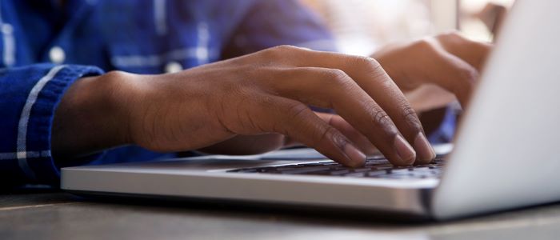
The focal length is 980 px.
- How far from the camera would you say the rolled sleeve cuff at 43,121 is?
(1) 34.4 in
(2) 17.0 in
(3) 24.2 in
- 3
